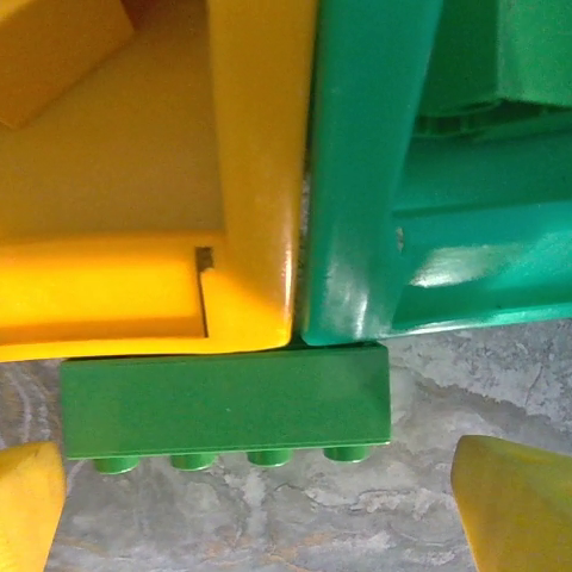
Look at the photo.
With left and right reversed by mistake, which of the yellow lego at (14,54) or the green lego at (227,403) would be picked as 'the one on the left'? the green lego
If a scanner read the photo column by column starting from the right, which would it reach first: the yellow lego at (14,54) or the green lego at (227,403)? the green lego
